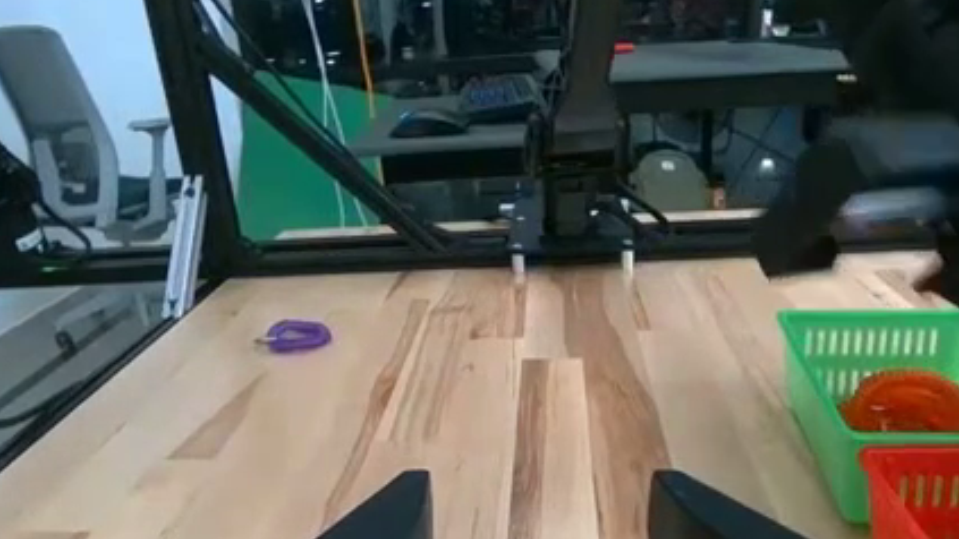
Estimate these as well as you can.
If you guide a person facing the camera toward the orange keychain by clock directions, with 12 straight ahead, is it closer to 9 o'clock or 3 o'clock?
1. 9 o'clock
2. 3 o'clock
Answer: 1
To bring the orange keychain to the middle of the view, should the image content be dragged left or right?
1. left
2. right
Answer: 1
